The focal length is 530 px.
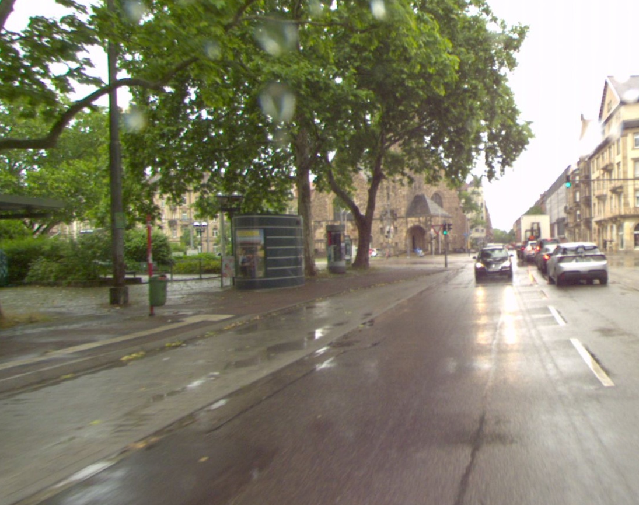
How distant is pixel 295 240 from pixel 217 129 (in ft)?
40.3

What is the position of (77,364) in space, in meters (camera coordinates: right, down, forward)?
(-3.49, 1.74, 9.76)

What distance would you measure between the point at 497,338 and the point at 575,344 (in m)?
1.66

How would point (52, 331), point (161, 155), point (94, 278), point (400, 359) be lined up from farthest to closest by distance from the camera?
point (94, 278) → point (161, 155) → point (52, 331) → point (400, 359)

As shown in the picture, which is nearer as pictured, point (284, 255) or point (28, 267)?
point (284, 255)

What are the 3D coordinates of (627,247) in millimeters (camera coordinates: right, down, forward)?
(36967, -558, 56829)

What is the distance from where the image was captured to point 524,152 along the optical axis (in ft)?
110

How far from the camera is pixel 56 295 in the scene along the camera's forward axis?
23561 millimetres

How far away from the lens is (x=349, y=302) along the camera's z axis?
1815 cm

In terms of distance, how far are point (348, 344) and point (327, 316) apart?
438cm

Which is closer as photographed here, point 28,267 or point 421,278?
point 421,278

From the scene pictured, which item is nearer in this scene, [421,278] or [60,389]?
[60,389]

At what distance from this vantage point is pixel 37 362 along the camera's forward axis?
395 inches

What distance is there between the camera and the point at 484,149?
3421cm

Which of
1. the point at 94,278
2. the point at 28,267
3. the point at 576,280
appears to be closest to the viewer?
the point at 576,280

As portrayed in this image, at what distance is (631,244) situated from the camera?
56.5 meters

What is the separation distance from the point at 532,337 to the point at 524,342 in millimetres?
673

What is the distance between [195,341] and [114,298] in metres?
10.3

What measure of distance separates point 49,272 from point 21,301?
6.42m

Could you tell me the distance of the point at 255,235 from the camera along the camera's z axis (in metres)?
20.0

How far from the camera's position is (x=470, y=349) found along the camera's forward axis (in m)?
8.50

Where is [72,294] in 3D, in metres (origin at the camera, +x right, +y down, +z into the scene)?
(-8.64, 1.57, 23.59)

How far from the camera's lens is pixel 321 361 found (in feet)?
29.8
